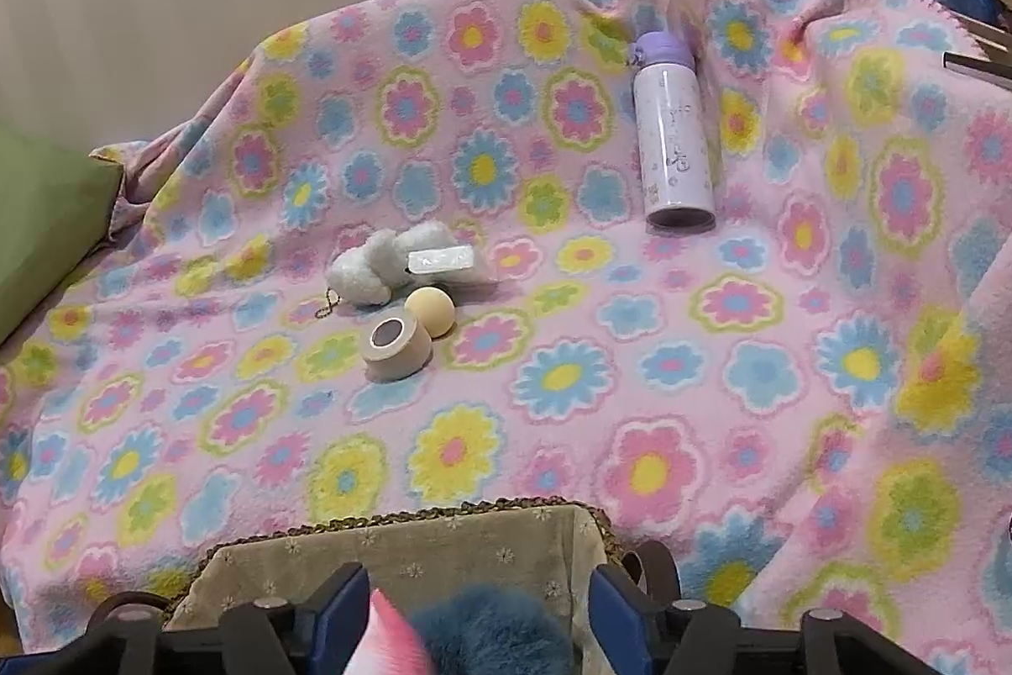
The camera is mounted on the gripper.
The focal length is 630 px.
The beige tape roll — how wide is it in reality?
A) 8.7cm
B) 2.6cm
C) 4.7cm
C
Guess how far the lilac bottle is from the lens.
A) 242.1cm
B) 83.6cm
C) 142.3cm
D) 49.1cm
D
